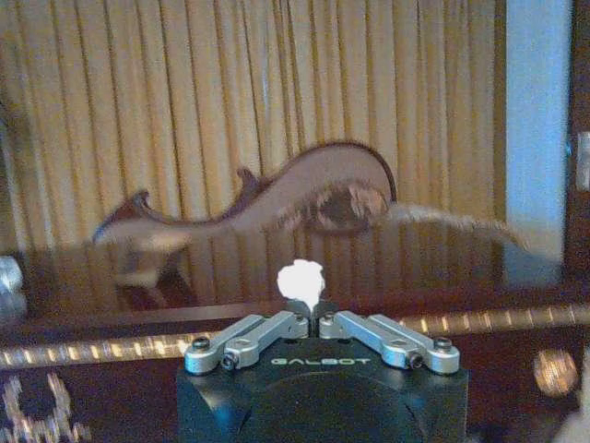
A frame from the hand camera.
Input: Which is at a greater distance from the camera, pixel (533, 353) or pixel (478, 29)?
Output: Pixel (478, 29)
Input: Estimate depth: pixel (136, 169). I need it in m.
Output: 2.39 meters
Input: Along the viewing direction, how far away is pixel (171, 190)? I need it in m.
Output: 2.41 meters
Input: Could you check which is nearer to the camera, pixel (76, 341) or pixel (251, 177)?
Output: Pixel (76, 341)
